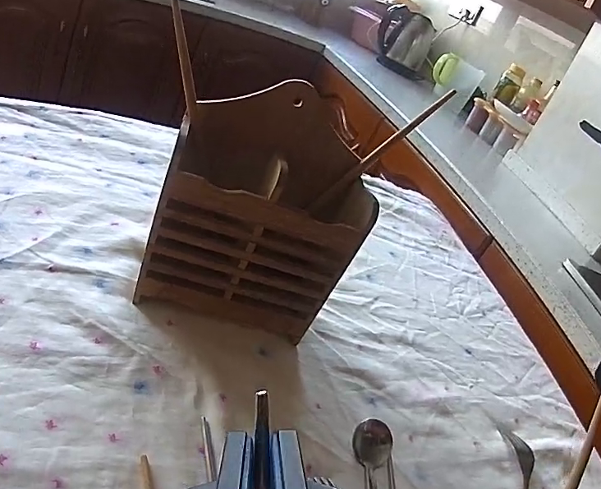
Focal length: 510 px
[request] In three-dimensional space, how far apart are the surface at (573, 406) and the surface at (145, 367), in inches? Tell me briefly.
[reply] Roughly 22.3 in.
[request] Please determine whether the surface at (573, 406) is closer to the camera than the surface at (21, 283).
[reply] no
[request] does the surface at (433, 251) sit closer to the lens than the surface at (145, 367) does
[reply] no
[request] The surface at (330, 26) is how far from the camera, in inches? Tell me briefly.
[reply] That's 72.8 in.
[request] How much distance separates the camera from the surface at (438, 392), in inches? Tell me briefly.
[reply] Estimated at 17.8 in.
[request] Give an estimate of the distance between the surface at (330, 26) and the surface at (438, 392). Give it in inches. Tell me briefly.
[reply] About 67.3 in, straight-line.
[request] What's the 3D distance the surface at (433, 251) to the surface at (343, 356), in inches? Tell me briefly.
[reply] 12.3 in
